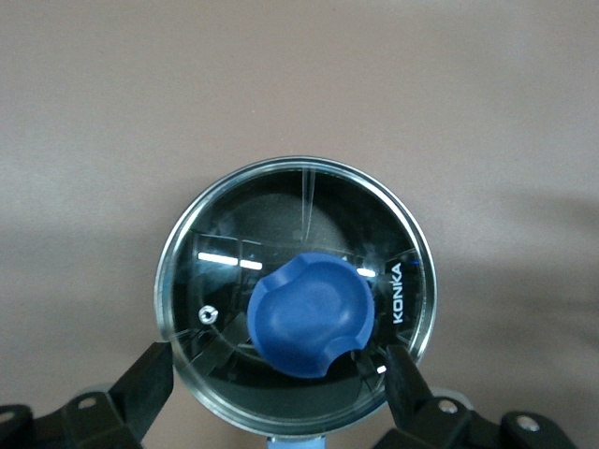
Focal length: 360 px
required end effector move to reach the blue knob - right: 15 millimetres / up: 22 millimetres / forward: 13 millimetres
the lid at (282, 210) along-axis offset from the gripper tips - 117 millimetres
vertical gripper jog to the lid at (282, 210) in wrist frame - up: 66 millimetres
